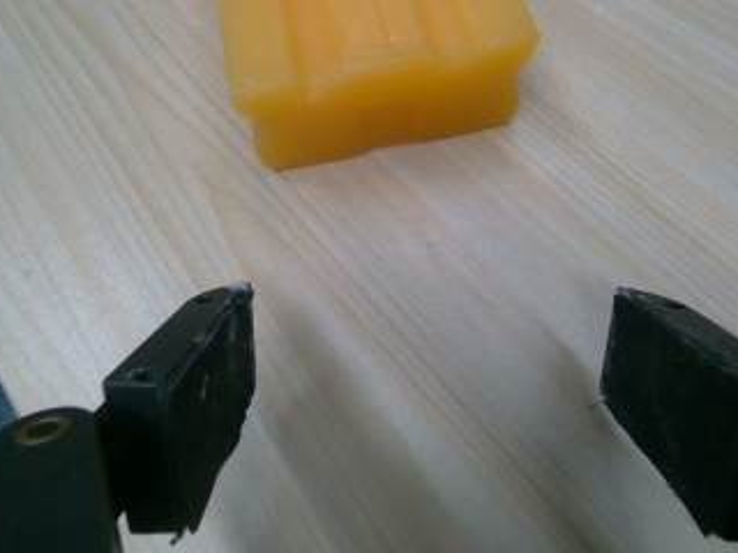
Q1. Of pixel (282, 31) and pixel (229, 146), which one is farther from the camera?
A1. pixel (229, 146)

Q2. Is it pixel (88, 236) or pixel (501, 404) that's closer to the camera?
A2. pixel (501, 404)

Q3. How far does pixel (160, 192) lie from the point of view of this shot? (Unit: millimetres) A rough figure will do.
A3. 140 millimetres

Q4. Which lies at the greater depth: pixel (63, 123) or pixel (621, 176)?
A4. pixel (63, 123)

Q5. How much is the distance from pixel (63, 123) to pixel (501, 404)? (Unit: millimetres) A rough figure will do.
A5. 149 millimetres

